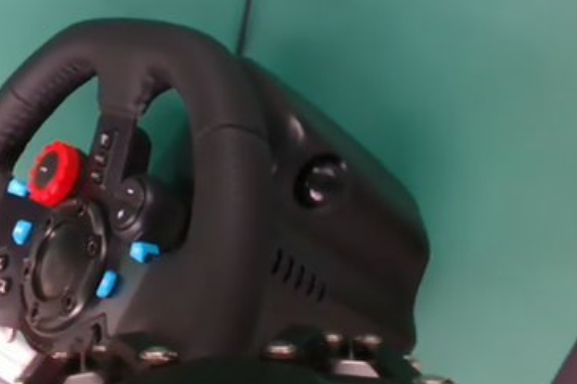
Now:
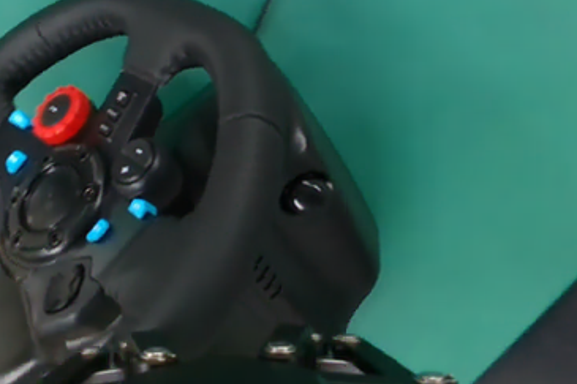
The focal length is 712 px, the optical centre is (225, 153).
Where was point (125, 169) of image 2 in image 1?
[121, 213]
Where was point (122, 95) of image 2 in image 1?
[104, 137]
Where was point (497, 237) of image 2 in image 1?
[552, 184]
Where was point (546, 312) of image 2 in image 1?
out of view
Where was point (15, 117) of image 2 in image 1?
[12, 187]
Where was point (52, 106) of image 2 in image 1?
[43, 166]
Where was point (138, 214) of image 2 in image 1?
[139, 257]
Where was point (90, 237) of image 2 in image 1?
[101, 293]
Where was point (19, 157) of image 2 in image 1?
[24, 226]
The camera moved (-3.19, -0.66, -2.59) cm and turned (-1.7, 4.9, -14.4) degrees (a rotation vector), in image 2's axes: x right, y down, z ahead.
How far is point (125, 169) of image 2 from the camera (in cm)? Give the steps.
In image 1: (121, 213)
Lens distortion: small
With the camera's turn undone = (121, 213) rotated by (1.7, -4.9, 14.4) degrees = (49, 157)
Shift in x = 49 - 125 = -76 px
Pixels from centre = 49 - 225 = -176 px
Depth = (focal length · move right - pixels from centre · move ahead) / shift = (712 · (-3.19) - (-176) · (-2.59)) / (-76) = (-2271.28 - 455.84) / (-76) = -2727.12 / (-76) = 35.9 cm
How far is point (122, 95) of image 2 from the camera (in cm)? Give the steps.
In image 1: (104, 137)
Lens distortion: small
With the camera's turn undone = (104, 137) rotated by (1.7, -4.9, 14.4) degrees = (51, 78)
Shift in x = 51 - 122 = -71 px
Pixels from centre = 51 - 225 = -174 px
Depth = (focal length · move right - pixels from centre · move ahead) / shift = (712 · (-3.19) - (-174) · (-2.59)) / (-71) = (-2271.28 - 450.66) / (-71) = -2721.94 / (-71) = 38.3 cm
